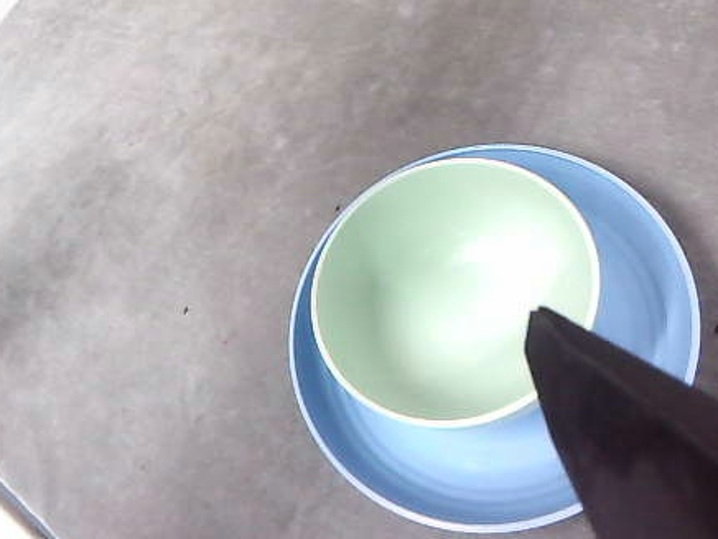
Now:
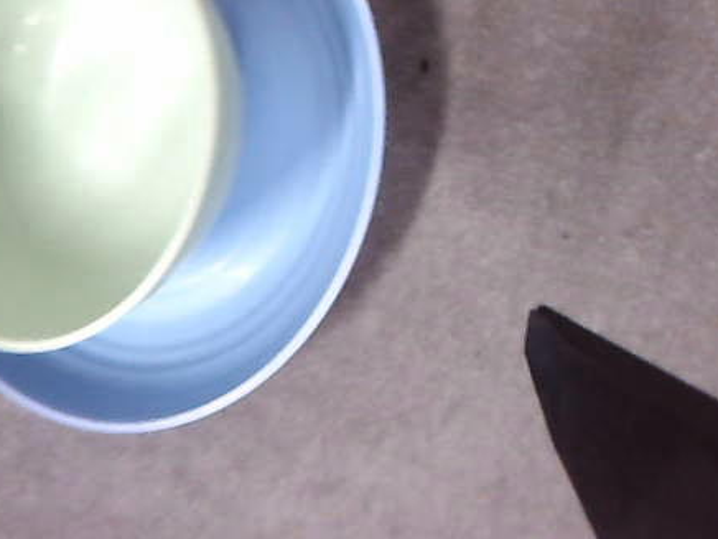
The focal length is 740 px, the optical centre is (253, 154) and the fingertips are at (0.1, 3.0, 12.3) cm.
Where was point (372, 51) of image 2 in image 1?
[694, 297]
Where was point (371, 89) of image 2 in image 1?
[688, 323]
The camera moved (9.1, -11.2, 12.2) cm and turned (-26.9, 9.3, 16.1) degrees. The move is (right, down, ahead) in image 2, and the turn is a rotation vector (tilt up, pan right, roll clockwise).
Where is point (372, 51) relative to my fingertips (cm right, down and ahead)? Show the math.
Same point in image 1: (694, 297)
Lens distortion: small
With the camera's turn undone = (694, 297) rotated by (26.9, -9.3, -16.1) degrees = (536, -163)
Disparity in y = -163 - 51 = -214 px
Pixels from centre = -163 - 154 = -317 px
Depth = (focal length · move down - pixels from centre · move ahead) / disparity = (740 · (-11.2) - (-317) · 12.2) / (-214) = (-8288 - (-3867.4)) / (-214) = -4420.6 / (-214) = 20.7 cm
Right of the camera = (x - centre x) · depth / focal length = (372 - 253) · 20.7 / 740 = 3.3 cm
Down from the camera = (y - centre y) · depth / focal length = (51 - 154) · 20.7 / 740 = -2.9 cm
Offset = (right, down, depth) - fingertips = (3.3, -2.9, 20.7) - (0.1, 3.0, 12.3) = (3.2, -5.9, 8.4) cm
Between the fingers? no
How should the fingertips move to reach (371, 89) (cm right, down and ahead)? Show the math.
Same point in image 1: (688, 323)
Lens distortion: small
With the camera's turn undone = (688, 323) rotated by (26.9, -9.3, -16.1) degrees = (532, -135)
Disparity in y = -135 - 89 = -224 px
Pixels from centre = -135 - 154 = -289 px
Depth = (focal length · move down - pixels from centre · move ahead) / disparity = (740 · (-11.2) - (-289) · 12.2) / (-224) = (-8288 - (-3525.8)) / (-224) = -4762.2 / (-224) = 21.3 cm
Right of the camera = (x - centre x) · depth / focal length = (371 - 253) · 21.3 / 740 = 3.4 cm
Down from the camera = (y - centre y) · depth / focal length = (89 - 154) · 21.3 / 740 = -1.9 cm
Offset = (right, down, depth) - fingertips = (3.4, -1.9, 21.3) - (0.1, 3.0, 12.3) = (3.3, -4.9, 9.0) cm
Between the fingers? no
